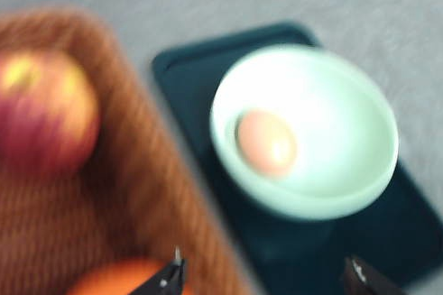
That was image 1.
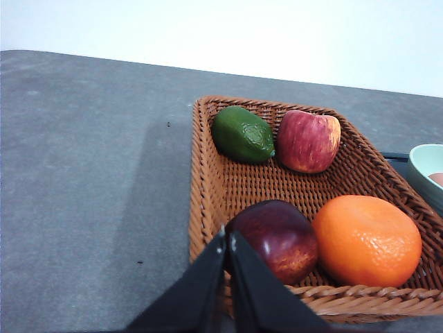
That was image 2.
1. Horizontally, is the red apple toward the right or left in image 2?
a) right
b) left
a)
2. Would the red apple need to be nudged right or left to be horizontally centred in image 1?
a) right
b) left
a)
